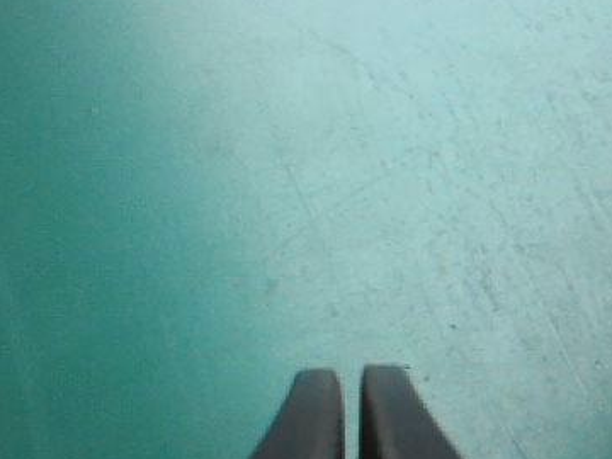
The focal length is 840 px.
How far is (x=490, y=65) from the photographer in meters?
0.455

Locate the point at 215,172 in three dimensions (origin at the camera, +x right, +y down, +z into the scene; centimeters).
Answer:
(-4.7, -3.0, 43.8)

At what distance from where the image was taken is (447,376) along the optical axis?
397 mm

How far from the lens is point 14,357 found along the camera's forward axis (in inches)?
16.02

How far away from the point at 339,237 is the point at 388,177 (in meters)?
0.042

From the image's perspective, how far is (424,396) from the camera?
1.293 feet

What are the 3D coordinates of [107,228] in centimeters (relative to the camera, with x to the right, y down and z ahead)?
(-9.9, -0.1, 42.9)

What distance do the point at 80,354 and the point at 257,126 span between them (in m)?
0.145

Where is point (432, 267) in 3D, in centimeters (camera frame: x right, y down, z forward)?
(6.3, 1.9, 41.6)

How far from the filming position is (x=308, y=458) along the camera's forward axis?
0.091 meters

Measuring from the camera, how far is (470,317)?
1.333 feet

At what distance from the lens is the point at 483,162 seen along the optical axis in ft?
1.426

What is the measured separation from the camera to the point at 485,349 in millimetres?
401

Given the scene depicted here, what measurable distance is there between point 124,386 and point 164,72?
0.170 meters

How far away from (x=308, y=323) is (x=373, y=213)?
0.066 m

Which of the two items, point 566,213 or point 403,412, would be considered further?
point 566,213

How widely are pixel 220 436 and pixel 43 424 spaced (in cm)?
8.1

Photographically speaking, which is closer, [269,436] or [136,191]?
[269,436]

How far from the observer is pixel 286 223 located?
42.7cm

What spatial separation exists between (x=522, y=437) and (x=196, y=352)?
0.157 meters

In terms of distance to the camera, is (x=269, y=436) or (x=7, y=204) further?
(x=7, y=204)
